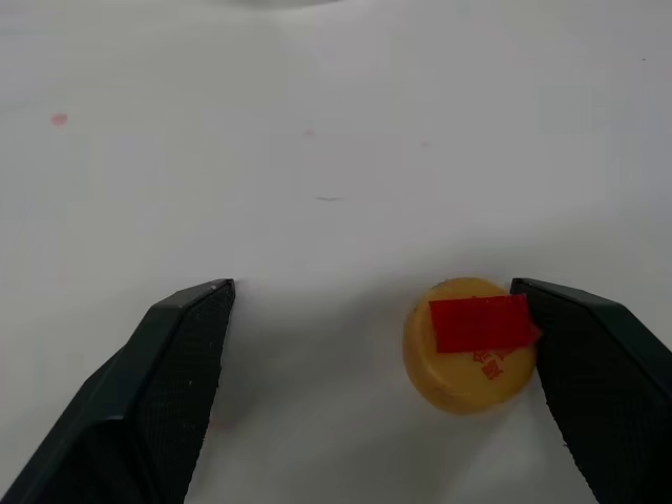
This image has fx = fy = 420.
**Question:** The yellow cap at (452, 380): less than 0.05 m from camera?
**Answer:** no

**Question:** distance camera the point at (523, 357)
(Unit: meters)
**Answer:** 0.088

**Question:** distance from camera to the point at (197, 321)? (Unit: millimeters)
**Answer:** 80

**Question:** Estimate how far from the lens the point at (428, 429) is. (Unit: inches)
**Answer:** 3.7

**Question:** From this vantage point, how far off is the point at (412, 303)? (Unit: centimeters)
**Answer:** 10.5

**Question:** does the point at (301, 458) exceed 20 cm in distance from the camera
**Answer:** no

